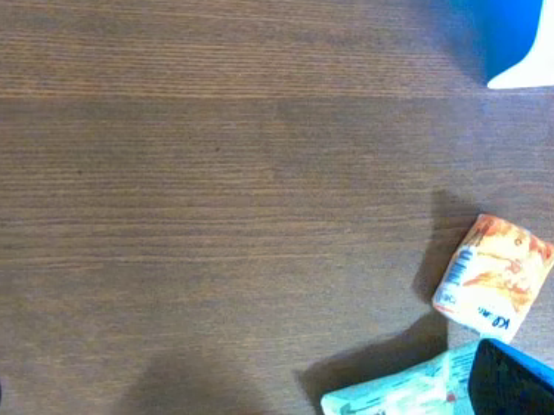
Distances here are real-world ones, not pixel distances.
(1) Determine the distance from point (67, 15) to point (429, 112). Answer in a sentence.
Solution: It comes to 0.248 meters.
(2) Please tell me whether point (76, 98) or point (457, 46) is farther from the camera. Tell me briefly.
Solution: point (457, 46)
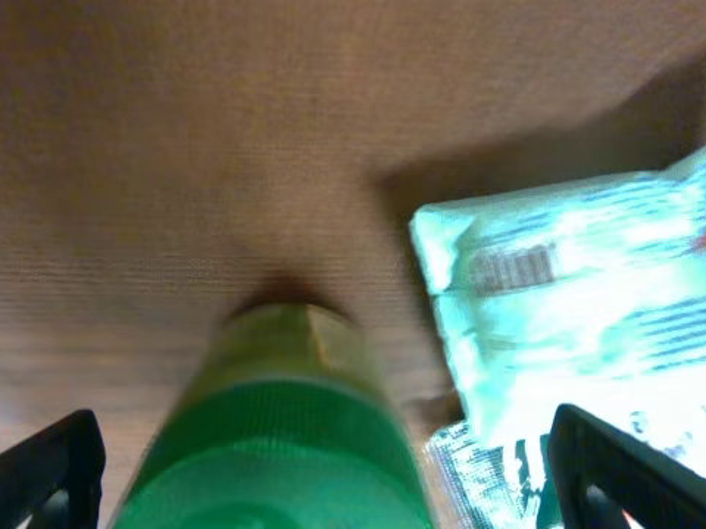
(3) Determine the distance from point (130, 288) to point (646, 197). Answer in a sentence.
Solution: It comes to 0.165 meters.
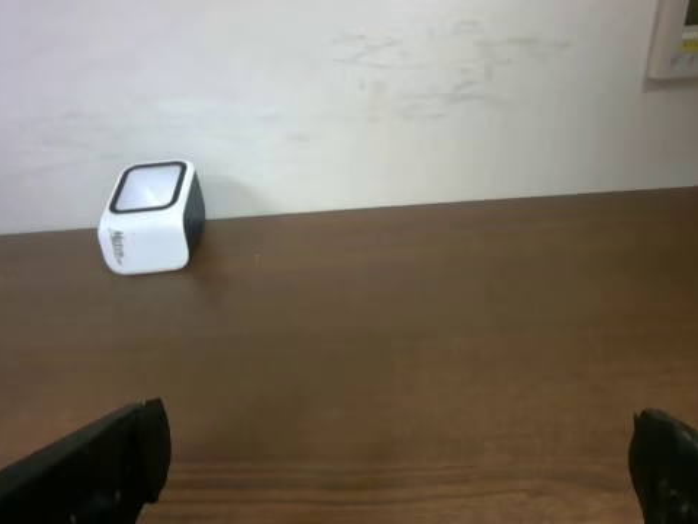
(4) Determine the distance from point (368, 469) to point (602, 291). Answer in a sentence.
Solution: It comes to 0.273 meters.
